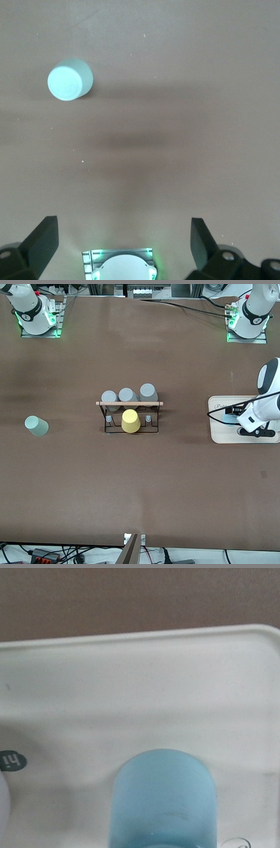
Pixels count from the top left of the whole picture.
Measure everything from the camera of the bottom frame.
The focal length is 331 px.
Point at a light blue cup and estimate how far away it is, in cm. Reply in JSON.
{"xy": [162, 840], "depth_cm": 15.8}
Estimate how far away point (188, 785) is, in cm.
19.9
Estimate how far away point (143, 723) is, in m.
0.22
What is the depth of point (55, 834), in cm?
24.9
